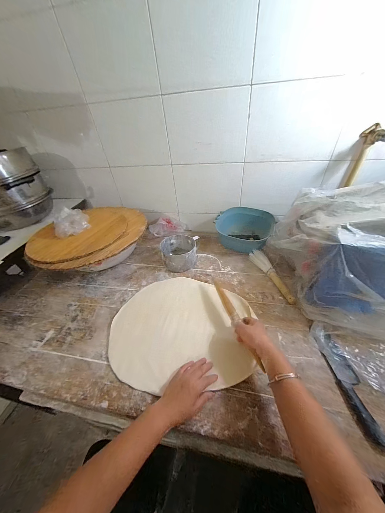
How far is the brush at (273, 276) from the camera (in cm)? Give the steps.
Opposite edges: (251, 252), (295, 302)
Real size parallel to the image plane ≈ 25.0 cm
Apparent size = √((295 - 251)² + (302 - 252)²) = 67 px
Focal length ≈ 190 px
Distance = focal length × real size / apparent size = 190 × 25.0 / 67 = 70.9 cm
